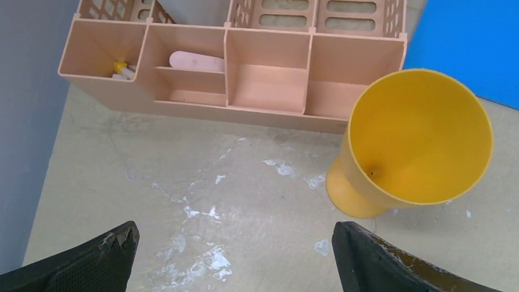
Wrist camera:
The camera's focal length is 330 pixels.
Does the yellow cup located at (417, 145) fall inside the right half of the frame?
yes
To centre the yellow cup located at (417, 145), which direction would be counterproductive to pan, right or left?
left
